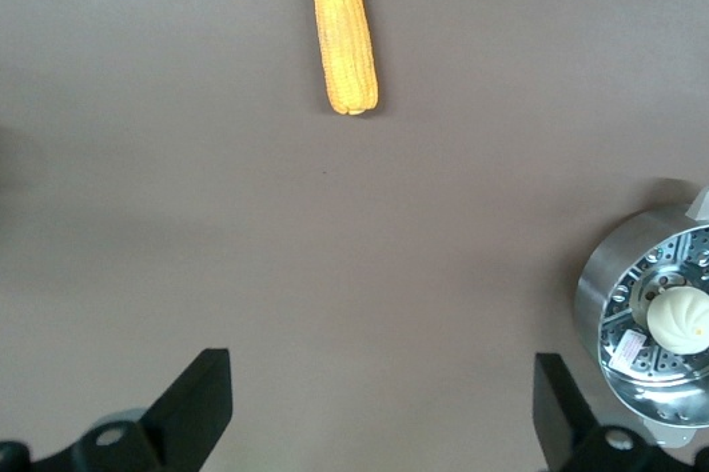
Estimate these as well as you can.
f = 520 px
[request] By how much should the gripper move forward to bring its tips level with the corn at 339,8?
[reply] 13.6 inches
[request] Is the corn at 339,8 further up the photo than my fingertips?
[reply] yes
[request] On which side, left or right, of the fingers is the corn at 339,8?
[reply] left
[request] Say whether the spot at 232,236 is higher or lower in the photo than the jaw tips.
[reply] higher
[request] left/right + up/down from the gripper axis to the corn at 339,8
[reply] 2.5 inches to the left / 7.1 inches up
